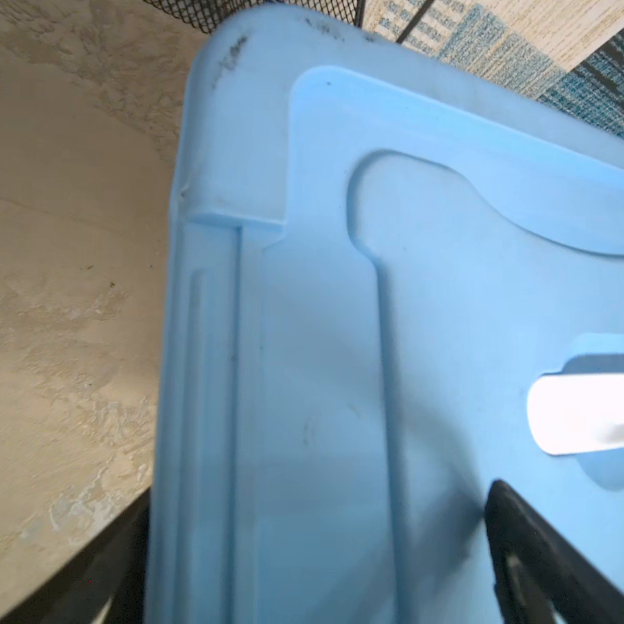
how far left or right do the fingers have to go to be in line with the blue lid near <431, 245>
[millimeters] Right by 33mm
Where's the white handle near <600, 410> relative to the claw, left or right? Right
What's the forward offset of the blue lid near <431, 245> from the fingertips along the tool axis, in millimeters? Roughly 45mm
How far must the end effector move forward until its tips are level with the white handle near <600, 410>, in millimeters? Roughly 32mm
